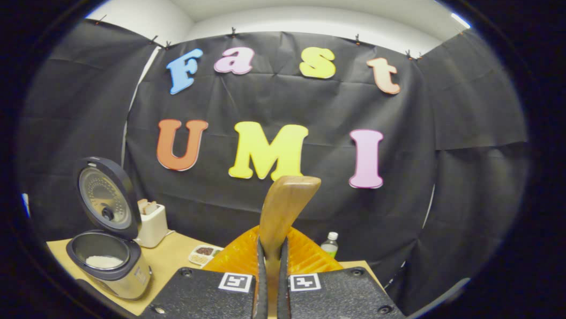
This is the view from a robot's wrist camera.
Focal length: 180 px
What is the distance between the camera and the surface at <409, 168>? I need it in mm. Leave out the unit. 730
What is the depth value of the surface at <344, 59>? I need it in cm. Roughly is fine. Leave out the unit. 82
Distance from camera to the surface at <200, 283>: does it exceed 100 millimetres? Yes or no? No.
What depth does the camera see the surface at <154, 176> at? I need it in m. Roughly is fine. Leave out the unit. 0.77
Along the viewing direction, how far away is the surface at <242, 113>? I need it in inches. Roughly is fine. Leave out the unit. 33
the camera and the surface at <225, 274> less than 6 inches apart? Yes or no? Yes.
